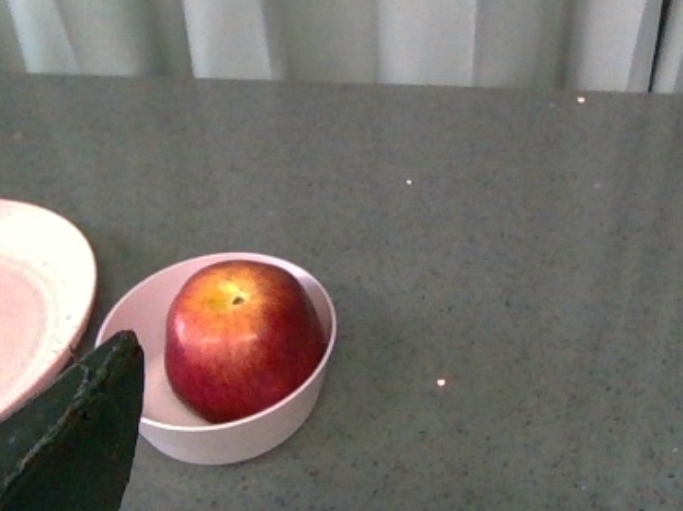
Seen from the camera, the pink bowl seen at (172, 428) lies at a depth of 32.5 centimetres.
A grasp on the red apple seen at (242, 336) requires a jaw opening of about 7.6 centimetres.
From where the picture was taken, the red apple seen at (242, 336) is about 34.1 centimetres away.
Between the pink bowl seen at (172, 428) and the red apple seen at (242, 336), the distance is 5.0 centimetres.
